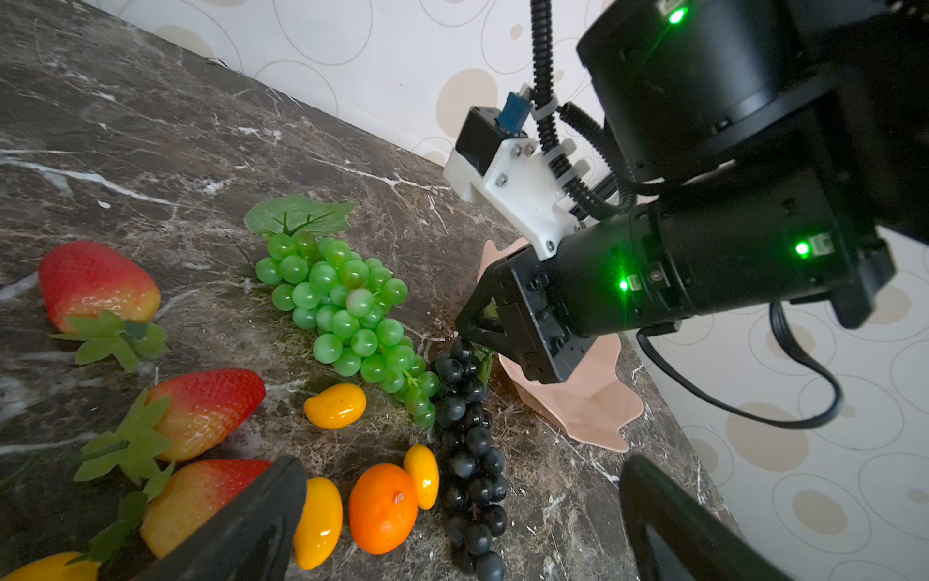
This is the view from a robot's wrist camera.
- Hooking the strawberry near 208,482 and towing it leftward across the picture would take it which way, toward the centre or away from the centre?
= away from the centre
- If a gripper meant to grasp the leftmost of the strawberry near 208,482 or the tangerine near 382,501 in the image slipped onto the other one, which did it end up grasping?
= the tangerine
